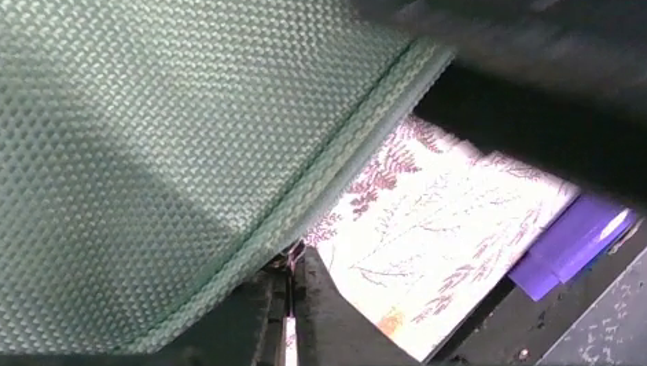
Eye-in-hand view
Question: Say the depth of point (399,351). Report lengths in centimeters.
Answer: It's about 8.3 centimeters away.

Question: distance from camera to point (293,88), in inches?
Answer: Depth: 5.1 inches.

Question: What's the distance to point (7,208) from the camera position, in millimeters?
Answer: Somewhere near 109 millimeters.

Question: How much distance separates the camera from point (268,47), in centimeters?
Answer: I'd say 12.8 centimeters.

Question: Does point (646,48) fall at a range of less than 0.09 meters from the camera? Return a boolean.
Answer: True

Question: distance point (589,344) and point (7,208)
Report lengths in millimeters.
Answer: They're about 540 millimeters apart.

